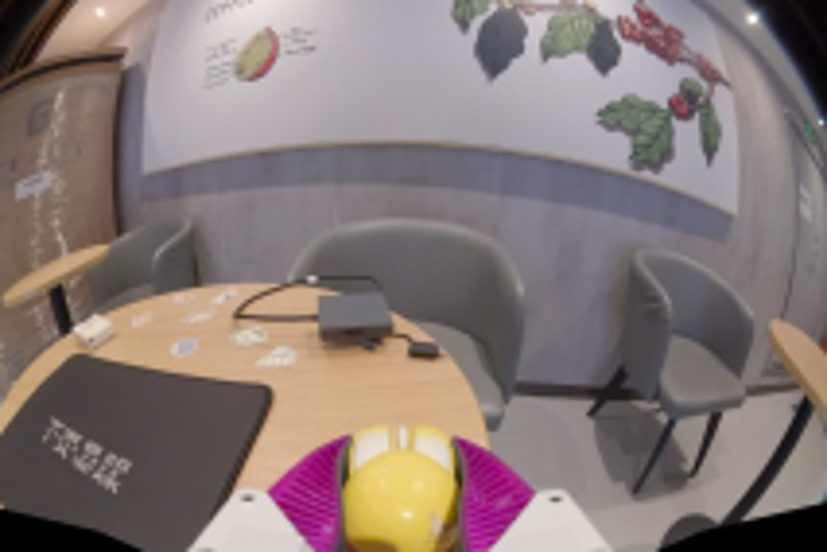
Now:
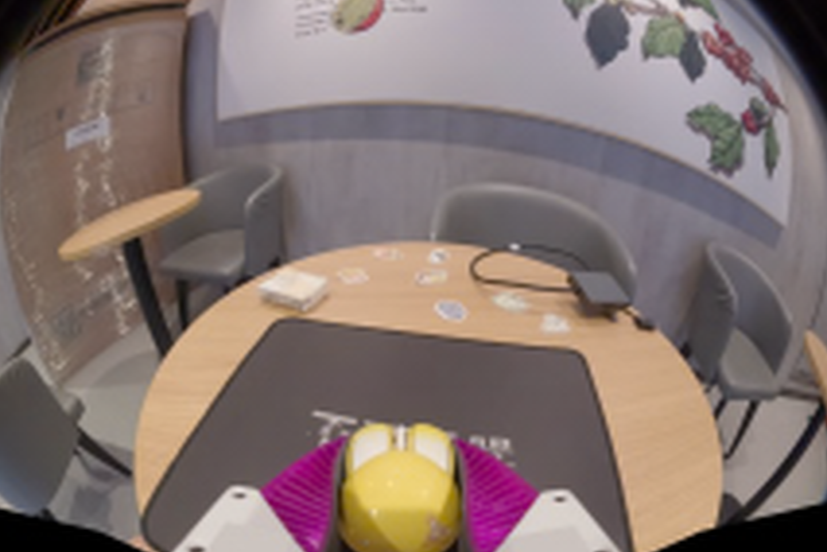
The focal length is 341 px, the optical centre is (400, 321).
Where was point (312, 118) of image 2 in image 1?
[218, 169]
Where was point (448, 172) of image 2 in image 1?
[341, 214]
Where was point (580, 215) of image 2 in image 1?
[468, 241]
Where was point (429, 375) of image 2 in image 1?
[119, 401]
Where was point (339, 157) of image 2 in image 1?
[242, 207]
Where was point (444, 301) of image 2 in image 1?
[186, 339]
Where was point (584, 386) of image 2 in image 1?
[241, 425]
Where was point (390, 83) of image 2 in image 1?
[282, 128]
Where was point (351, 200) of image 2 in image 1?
[255, 249]
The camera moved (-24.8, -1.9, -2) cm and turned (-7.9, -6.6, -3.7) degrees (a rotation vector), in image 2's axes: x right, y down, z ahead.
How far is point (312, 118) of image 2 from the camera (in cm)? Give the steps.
Same point in image 1: (218, 169)
Lens distortion: too large to triangulate
Depth ≈ 127.2 cm
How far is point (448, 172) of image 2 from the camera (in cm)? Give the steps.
Same point in image 1: (341, 214)
Lens distortion: too large to triangulate
Depth ≈ 127.4 cm
